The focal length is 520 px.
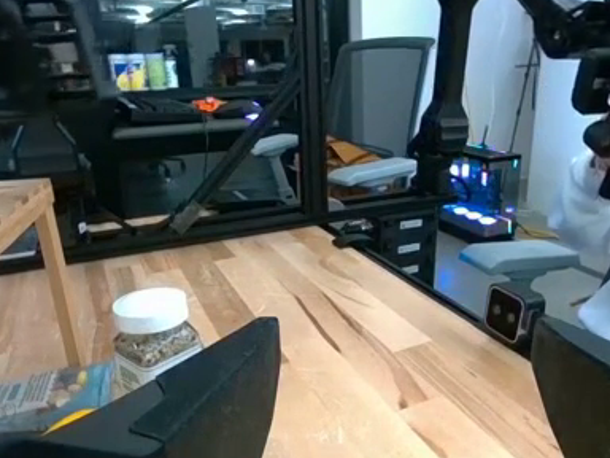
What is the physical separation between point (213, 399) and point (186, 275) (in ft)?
1.966

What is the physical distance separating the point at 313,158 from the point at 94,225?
13.33 inches

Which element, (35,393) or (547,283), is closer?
(35,393)

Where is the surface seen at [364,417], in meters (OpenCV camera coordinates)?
(0.045, 0.140, 0.375)

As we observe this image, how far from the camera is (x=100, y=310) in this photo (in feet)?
1.876

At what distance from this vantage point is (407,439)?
0.350 m

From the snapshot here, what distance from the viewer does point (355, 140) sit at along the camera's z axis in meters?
1.400

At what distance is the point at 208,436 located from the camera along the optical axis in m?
0.072

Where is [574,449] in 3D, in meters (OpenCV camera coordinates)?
(0.045, 0.037, 0.081)

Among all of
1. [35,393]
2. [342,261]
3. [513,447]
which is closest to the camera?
[513,447]

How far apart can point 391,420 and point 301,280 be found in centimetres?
27.1

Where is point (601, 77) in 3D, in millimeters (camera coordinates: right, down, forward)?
(233, -120, 390)

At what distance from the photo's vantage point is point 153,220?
857 mm

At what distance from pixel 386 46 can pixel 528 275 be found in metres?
0.859

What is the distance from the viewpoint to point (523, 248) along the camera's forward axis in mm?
704

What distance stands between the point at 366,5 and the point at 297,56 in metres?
1.655

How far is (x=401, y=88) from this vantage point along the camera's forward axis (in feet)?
4.215

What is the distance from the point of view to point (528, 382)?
1.312 ft

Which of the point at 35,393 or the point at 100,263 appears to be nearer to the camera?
the point at 35,393

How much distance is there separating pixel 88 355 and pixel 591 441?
1.584 ft

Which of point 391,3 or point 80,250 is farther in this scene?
point 391,3

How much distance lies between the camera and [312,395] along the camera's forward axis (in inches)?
15.95

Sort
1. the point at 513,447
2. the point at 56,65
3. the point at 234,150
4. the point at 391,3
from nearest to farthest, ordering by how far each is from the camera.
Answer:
1. the point at 56,65
2. the point at 513,447
3. the point at 234,150
4. the point at 391,3
